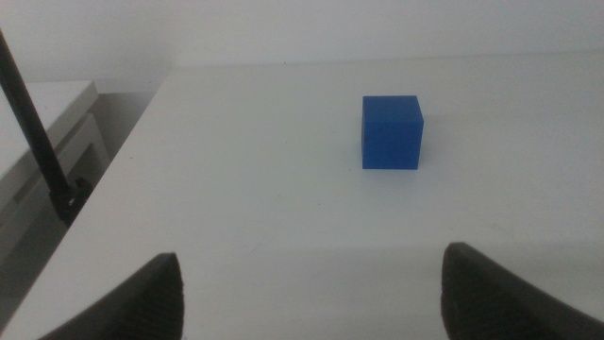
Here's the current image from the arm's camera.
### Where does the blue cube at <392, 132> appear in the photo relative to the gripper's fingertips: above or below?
above

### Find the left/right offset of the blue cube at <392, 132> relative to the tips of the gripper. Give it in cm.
right: 7.2 cm

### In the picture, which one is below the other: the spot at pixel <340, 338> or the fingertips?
the spot at pixel <340, 338>

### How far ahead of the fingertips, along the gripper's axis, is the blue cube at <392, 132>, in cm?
about 24.3 cm

